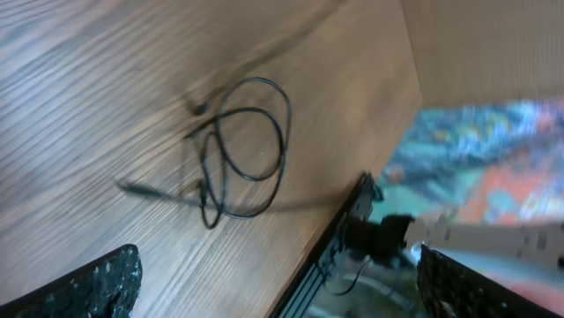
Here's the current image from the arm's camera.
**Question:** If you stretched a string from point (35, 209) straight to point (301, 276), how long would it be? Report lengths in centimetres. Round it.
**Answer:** 40 centimetres

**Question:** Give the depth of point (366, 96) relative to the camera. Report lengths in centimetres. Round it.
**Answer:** 65 centimetres

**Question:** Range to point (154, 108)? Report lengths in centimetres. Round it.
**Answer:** 33 centimetres

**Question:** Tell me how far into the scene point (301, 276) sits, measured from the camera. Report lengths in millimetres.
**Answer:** 511 millimetres

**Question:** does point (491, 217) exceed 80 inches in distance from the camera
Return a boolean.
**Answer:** False

